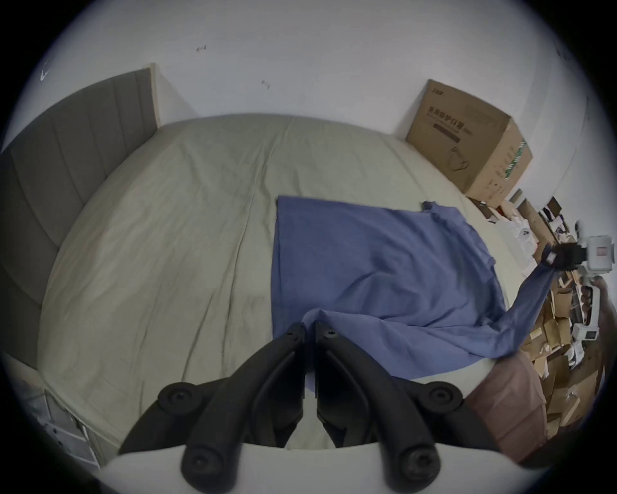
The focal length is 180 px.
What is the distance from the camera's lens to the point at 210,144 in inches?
18.25

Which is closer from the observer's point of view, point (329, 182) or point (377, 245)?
point (377, 245)

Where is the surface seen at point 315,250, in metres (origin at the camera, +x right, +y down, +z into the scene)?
(0.011, 0.004, 0.278)

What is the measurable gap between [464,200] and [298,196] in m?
0.761

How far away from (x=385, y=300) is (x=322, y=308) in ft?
0.309

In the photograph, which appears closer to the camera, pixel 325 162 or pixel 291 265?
pixel 291 265

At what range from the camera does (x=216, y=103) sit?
0.654m

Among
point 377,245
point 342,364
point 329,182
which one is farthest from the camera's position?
point 329,182

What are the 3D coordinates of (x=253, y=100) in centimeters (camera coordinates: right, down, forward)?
(-27.6, -74.0, 69.7)

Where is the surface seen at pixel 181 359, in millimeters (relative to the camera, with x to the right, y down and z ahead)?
(-146, 127, 150)

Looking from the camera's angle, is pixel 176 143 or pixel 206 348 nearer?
pixel 206 348

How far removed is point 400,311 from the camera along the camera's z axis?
234mm

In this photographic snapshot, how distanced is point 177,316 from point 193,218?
173 mm

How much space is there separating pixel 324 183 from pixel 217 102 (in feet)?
2.641

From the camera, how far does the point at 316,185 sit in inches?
15.36

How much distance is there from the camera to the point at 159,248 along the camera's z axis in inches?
9.04

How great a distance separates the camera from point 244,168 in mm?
393

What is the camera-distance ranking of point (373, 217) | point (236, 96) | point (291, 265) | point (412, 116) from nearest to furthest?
point (291, 265)
point (373, 217)
point (236, 96)
point (412, 116)

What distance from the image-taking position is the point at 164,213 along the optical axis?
27.3cm

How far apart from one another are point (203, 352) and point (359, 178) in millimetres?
491

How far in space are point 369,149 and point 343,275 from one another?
1.986ft

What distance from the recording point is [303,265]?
10.14 inches

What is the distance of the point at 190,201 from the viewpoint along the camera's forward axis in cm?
30.0
